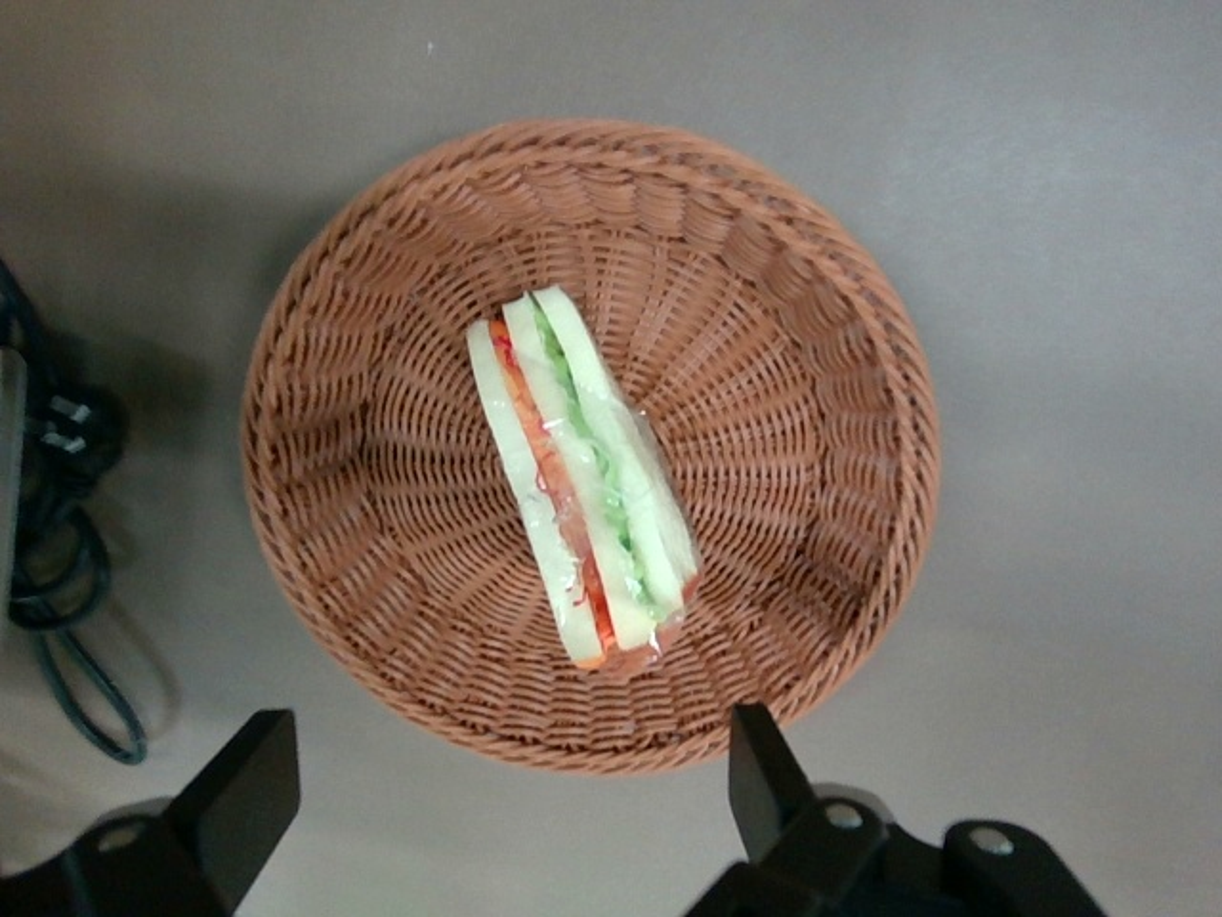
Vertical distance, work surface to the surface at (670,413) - 20 mm
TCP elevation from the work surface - 208 mm
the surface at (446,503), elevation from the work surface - 15 mm
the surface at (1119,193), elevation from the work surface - 0 mm
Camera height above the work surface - 342 mm
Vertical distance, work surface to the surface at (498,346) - 48 mm
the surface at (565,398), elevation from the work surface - 70 mm
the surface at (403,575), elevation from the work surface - 15 mm
